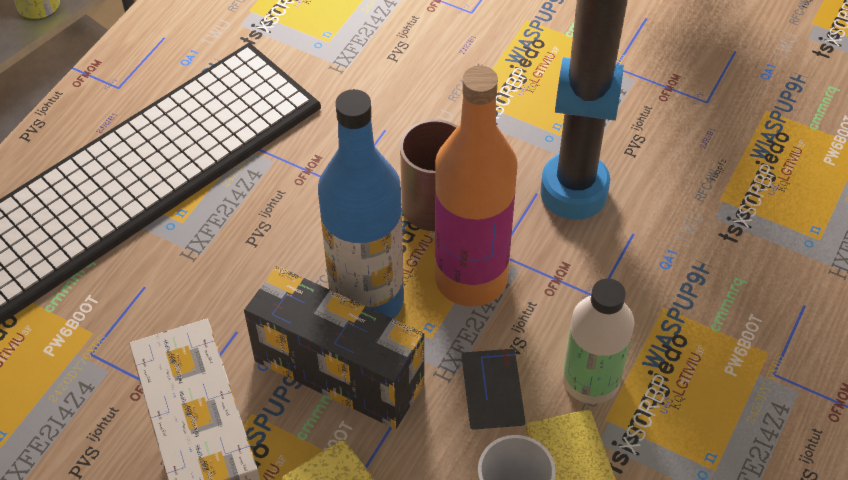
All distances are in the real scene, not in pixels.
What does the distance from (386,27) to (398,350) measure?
51.7 cm

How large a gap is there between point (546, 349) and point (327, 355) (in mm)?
235

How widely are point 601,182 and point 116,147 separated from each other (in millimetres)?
532

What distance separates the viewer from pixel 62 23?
2198 millimetres

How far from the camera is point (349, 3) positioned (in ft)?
5.237

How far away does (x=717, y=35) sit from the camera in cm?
156.2

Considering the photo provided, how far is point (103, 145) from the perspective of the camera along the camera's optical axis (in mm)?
1444

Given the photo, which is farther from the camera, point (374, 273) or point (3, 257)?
point (3, 257)

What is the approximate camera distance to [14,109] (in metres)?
2.325

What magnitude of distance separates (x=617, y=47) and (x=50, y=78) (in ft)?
4.829

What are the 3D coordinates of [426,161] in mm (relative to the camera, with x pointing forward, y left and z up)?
(1405, -3, 84)

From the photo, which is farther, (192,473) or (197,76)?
(197,76)

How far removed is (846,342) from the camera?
1313 millimetres

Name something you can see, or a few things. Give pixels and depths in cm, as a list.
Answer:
- card [493, 389]: 128.2 cm
- bottle [362, 213]: 117.0 cm

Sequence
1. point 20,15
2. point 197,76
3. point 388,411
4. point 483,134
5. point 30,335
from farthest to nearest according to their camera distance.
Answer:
point 20,15, point 197,76, point 30,335, point 388,411, point 483,134

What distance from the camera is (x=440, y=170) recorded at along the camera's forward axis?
1.199 metres

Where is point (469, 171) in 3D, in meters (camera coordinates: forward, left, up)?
(1.177, -0.041, 0.062)

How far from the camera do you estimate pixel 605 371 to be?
1.223m
